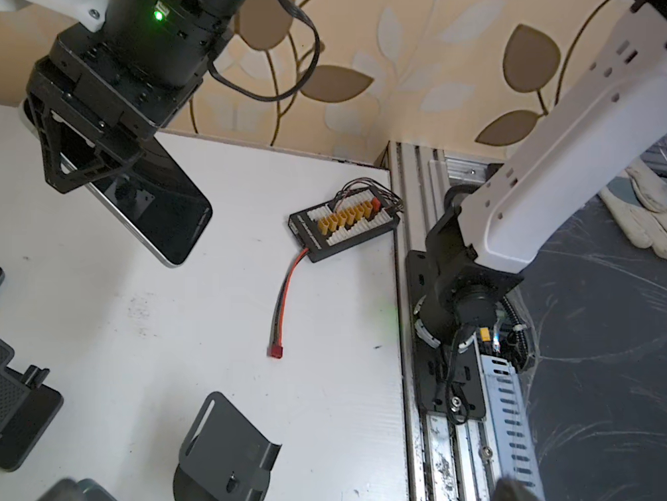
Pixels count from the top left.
Please tell me the depth of the spot at pixel 407,274 as seen from the camera. A rough figure will do. Tell me briefly.
Around 22 in.
Depth to the cream-edged phone at pixel 158,203, please. A rough figure will do. Tell me briefly.
The depth is 12 in.
Measure how far the spot at pixel 130,54 and the cream-edged phone at pixel 158,203 are from each other. A rough figure will do. Tell me briefly.
About 4 in, straight-line.
What's the z-distance of the spot at pixel 130,54 from the camera? A rough figure will do. Tell me briefly.
The depth is 9 in.
